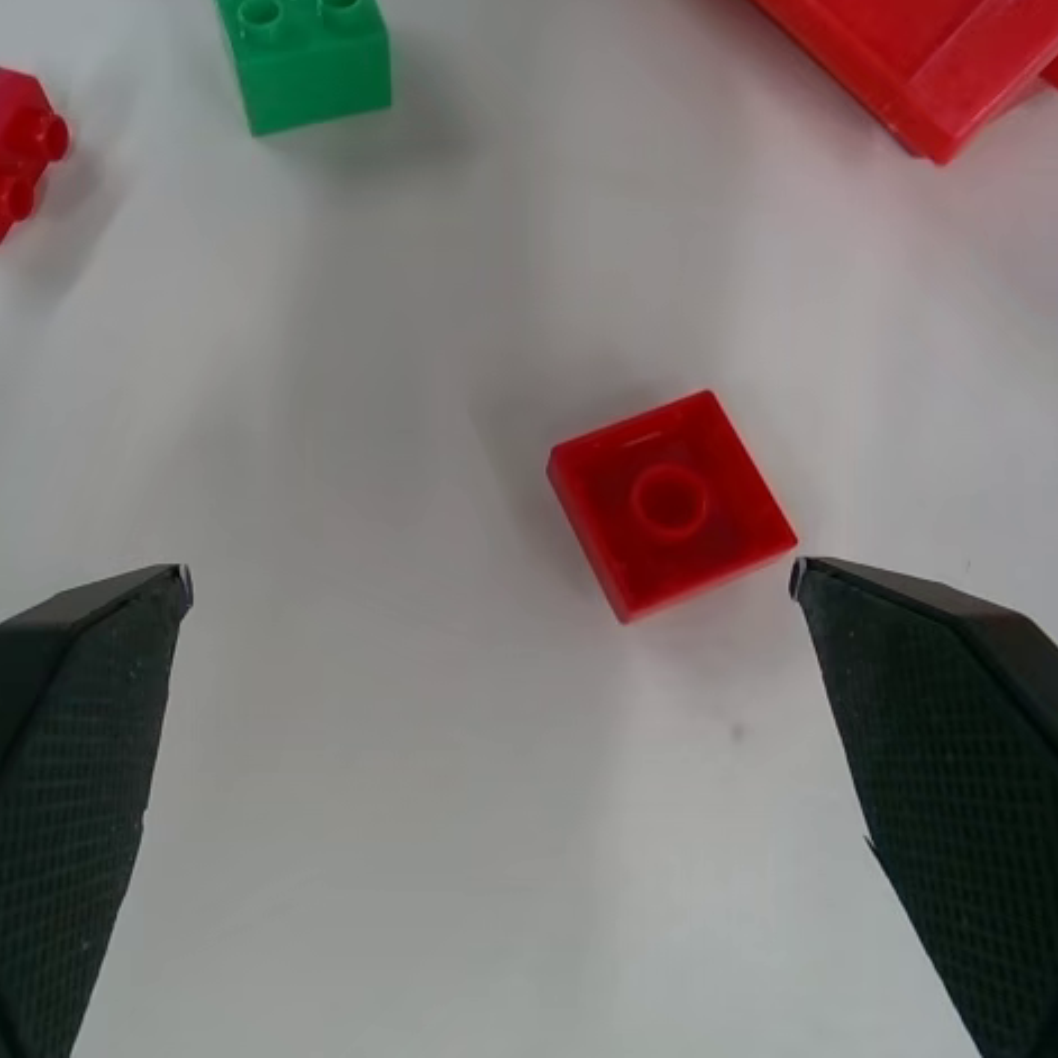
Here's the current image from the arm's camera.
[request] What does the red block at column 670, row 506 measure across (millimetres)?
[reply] About 34 millimetres, judging by the image.
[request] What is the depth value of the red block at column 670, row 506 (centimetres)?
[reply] 16 centimetres from the camera.
